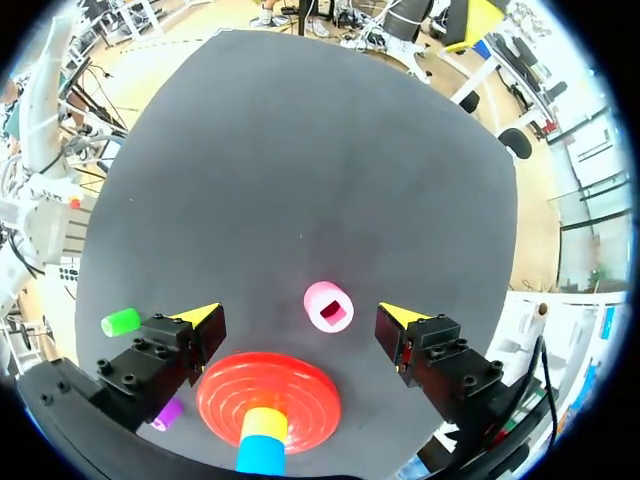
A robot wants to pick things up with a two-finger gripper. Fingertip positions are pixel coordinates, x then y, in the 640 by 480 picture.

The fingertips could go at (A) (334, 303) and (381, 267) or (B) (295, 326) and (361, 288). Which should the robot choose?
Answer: B

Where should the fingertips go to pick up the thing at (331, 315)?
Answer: [[299, 319], [352, 286]]

